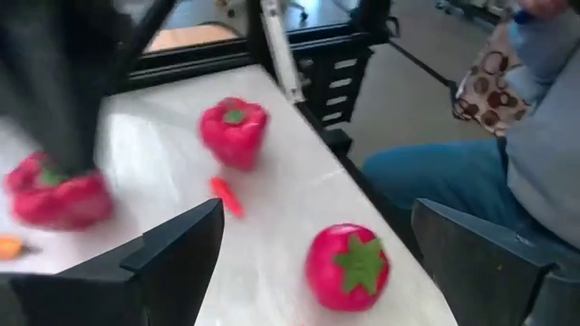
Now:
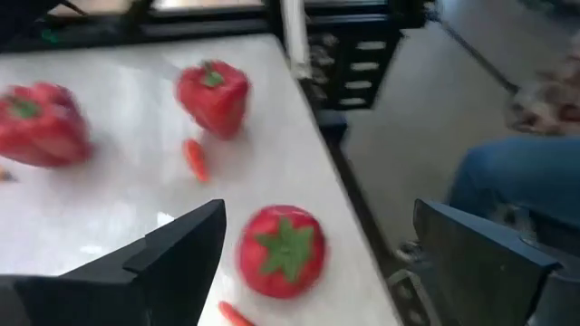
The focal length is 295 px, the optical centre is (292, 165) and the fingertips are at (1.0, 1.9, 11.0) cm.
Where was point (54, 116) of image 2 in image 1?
[87, 178]
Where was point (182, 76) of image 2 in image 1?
[203, 117]
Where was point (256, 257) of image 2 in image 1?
[332, 276]
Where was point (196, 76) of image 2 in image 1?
[218, 116]
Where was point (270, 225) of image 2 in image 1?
[337, 245]
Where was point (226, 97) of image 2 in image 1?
[252, 131]
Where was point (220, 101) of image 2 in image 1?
[248, 136]
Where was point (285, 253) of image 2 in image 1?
[359, 268]
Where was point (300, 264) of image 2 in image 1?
[375, 277]
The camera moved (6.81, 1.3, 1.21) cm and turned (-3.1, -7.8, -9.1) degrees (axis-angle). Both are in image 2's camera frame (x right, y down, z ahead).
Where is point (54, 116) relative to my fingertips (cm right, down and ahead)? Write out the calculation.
Match in image 1: (87, 178)
Lens distortion: small
With the camera's turn undone = (87, 178) rotated by (3.1, 7.8, 9.1) degrees = (143, 135)
Disparity in x = 143 - 54 = 89 px
Pixels from centre = 143 - 292 = -149 px
Depth = (focal length * move right - pixels from centre * move ahead) / disparity = (295 * 6.81 - (-149) * 1.21) / 89 = (2008.95 - (-180.29)) / 89 = 2189.24 / 89 = 24.6 cm
Right of the camera ~ -20.1 cm
Down from the camera ~ -4.2 cm
Offset = (right, down, depth) - fingertips = (-20.1, -4.2, 24.6) - (1.0, 1.9, 11.0) = (-21.1, -6.1, 13.6) cm
Between the fingers? no
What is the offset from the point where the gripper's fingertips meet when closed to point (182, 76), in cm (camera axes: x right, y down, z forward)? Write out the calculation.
Match in image 1: (203, 117)
Lens distortion: small
With the camera's turn undone = (203, 117) rotated by (3.1, 7.8, 9.1) degrees = (254, 92)
Disparity in x = 254 - 182 = 72 px
Pixels from centre = 254 - 292 = -38 px
Depth = (focal length * move right - pixels from centre * move ahead) / disparity = (295 * 6.81 - (-38) * 1.21) / 72 = (2008.95 - (-45.98)) / 72 = 2054.93 / 72 = 28.5 cm
Right of the camera = (x - centre x) * depth / focal length = (182 - 292) * 28.5 / 295 = -10.6 cm
Down from the camera = (y - centre y) * depth / focal length = (76 - 165) * 28.5 / 295 = -8.6 cm
Offset = (right, down, depth) - fingertips = (-10.6, -8.6, 28.5) - (1.0, 1.9, 11.0) = (-11.6, -10.5, 17.5) cm
Between the fingers? no
